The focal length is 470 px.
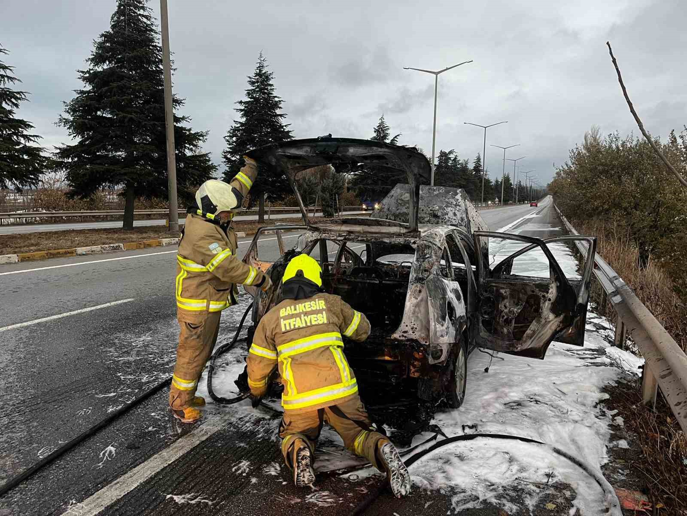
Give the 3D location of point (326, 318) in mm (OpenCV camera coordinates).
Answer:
(-104, 371, 2879)

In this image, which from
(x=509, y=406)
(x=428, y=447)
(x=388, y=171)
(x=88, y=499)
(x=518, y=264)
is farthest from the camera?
(x=518, y=264)

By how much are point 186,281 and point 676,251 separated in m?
6.30

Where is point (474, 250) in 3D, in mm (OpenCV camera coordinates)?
(1378, -79, 4914)

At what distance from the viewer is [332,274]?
4.74 m

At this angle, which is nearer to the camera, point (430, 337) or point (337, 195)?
point (430, 337)

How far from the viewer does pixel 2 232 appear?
58.3 feet

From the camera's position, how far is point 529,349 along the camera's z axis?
411cm

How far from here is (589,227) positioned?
1569cm

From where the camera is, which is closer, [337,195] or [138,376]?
[138,376]

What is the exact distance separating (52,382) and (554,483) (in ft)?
12.9

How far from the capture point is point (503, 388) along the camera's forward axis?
4051 mm

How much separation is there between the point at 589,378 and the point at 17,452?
445 cm

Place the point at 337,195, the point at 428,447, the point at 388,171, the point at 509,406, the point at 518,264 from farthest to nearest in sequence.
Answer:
the point at 518,264 → the point at 337,195 → the point at 388,171 → the point at 509,406 → the point at 428,447

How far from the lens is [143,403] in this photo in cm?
369

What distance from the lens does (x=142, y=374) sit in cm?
424

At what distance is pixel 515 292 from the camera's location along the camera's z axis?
4609 millimetres

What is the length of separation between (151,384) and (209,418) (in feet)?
2.78

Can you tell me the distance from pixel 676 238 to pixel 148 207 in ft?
112

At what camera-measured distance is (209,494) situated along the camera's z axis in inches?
102

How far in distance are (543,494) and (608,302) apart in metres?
4.71

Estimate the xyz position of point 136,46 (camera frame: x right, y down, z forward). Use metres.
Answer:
(-7.36, -7.52, 16.64)

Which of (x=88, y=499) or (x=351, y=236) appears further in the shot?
(x=351, y=236)
